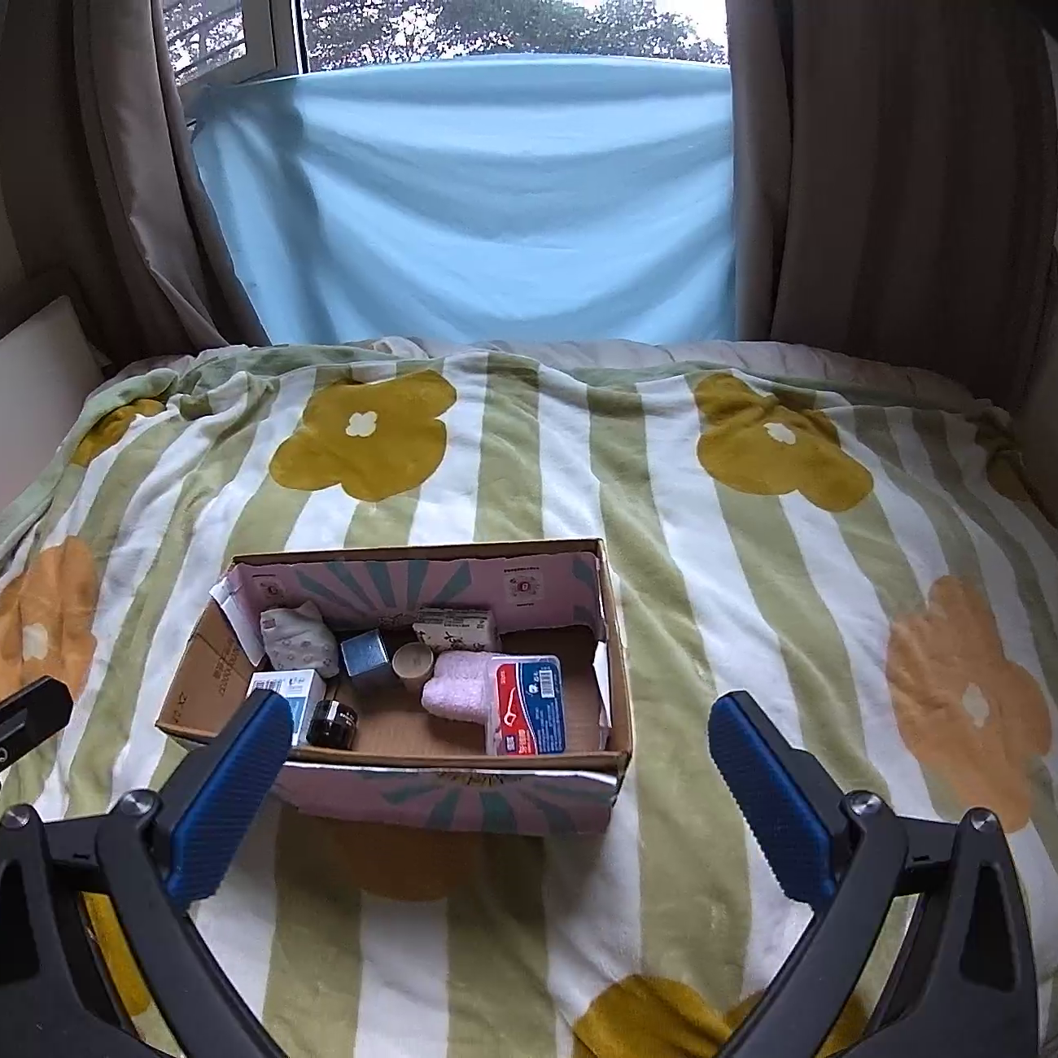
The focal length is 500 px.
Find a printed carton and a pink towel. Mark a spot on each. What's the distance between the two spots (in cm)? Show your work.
Printed carton: at (457, 629), depth ≈ 35.6 cm
Pink towel: at (457, 686), depth ≈ 33.4 cm
Offset in the image plane ≈ 3.6 cm
Depth offset = 35.6 − 33.4 = 2.2 cm
Total distance = √(offset in the image plane² + depth offset²) = √(3.6² + 2.2²) = 4.2 cm
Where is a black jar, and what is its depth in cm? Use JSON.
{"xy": [331, 723], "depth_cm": 32.9}
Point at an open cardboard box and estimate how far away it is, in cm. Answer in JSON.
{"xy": [582, 587], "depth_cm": 35.6}
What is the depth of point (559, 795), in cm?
24.0
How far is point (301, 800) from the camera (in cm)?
29.5
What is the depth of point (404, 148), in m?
0.656
